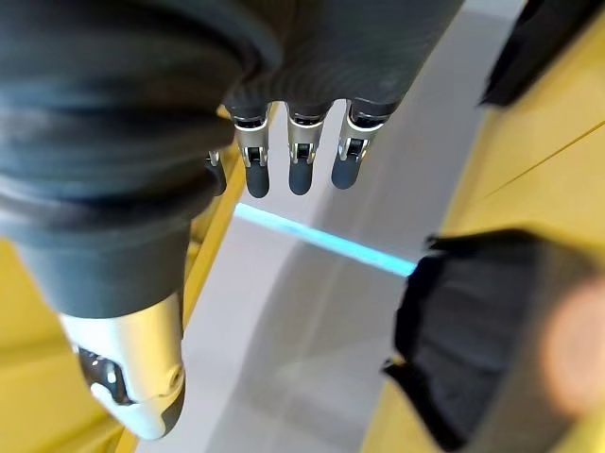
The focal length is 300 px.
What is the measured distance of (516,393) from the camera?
0.179 m

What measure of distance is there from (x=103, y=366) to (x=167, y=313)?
0.063 feet

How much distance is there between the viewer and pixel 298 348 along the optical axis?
564 mm

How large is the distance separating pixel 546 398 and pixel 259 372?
1.589 ft

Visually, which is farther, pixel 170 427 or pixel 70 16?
pixel 170 427

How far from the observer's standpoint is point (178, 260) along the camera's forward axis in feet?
0.215

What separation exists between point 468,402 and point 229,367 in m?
0.455

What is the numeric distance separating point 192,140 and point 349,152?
0.374 ft

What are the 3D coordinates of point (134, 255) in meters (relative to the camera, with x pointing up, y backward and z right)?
(-0.003, -0.056, -0.029)

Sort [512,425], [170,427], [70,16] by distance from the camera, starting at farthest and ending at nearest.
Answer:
[512,425] → [170,427] → [70,16]

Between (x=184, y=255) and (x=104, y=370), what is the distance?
3.3 centimetres

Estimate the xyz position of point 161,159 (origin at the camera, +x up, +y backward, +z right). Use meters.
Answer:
(0.014, -0.050, -0.021)

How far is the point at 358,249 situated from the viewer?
577 mm

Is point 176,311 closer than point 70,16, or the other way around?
point 70,16

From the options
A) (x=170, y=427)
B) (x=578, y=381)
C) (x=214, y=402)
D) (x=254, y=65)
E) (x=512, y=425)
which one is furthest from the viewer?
(x=214, y=402)

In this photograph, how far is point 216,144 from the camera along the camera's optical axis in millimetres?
61

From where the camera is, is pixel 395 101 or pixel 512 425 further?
pixel 512 425

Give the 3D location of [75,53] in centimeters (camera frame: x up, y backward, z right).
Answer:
(2.4, -3.8, -2.7)

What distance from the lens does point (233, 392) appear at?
0.572 metres

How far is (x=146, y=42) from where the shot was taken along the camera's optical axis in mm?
41

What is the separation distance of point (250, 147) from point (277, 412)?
54.2 cm

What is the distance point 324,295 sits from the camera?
572 mm

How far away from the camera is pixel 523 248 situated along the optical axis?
20.2 centimetres
